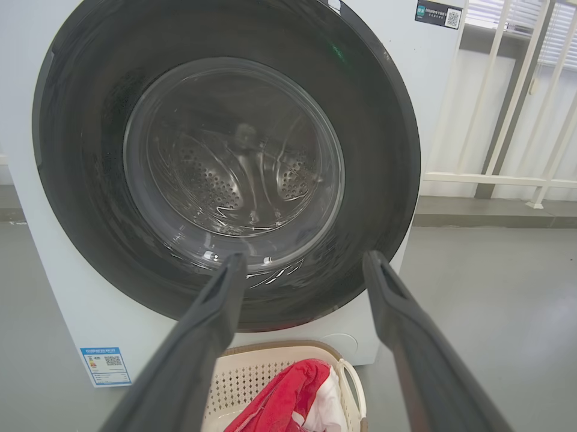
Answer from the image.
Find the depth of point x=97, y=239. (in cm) It's roughly 42.5 centimeters from the lens.
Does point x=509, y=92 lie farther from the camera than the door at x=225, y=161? Yes
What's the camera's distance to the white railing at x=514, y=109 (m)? It's about 1.352 meters away.
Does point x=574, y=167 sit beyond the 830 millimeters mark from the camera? Yes
